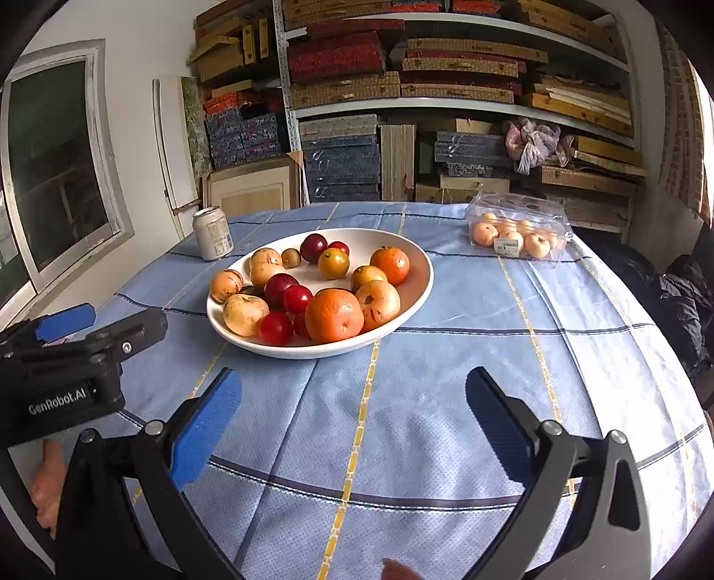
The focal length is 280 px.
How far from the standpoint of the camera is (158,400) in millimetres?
206

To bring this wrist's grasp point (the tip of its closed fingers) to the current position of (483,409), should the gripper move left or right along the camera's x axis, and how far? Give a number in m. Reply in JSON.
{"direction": "right", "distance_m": 0.049}

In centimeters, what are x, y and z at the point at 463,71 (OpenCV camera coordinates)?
(49.0, -98.1, 83.4)

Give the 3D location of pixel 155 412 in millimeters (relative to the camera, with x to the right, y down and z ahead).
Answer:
(-189, 114, 194)

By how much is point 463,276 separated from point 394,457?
0.812ft

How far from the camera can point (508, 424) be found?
71mm

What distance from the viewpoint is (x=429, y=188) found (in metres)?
1.24

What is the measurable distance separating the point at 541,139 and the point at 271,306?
1.34m

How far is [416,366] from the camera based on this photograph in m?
0.23

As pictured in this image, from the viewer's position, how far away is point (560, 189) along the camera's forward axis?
3.153 feet

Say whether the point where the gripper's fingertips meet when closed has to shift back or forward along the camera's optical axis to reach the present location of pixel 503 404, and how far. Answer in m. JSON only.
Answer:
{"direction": "back", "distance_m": 0.051}

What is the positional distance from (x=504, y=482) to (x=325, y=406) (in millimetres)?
147

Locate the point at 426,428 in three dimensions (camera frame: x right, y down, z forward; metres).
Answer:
(0.053, 0.097, 0.176)

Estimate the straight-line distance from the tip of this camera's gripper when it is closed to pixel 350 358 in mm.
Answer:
116

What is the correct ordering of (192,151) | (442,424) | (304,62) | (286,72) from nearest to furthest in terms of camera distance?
(442,424), (304,62), (286,72), (192,151)

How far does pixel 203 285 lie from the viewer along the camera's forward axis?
0.38 meters

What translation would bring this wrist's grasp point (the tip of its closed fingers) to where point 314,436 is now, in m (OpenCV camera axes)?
(-0.029, 0.068, 0.051)

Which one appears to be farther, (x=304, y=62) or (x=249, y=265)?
(x=304, y=62)

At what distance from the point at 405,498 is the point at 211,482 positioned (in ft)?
0.45

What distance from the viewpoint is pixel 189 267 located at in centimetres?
45.2

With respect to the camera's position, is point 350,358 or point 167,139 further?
point 167,139

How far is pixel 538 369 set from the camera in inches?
7.83

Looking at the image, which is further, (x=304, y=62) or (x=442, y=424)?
(x=304, y=62)

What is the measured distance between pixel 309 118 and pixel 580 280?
1385 millimetres

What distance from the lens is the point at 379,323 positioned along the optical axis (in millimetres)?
234

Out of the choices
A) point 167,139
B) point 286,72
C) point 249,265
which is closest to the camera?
point 249,265

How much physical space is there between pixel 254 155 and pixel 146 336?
1.58m
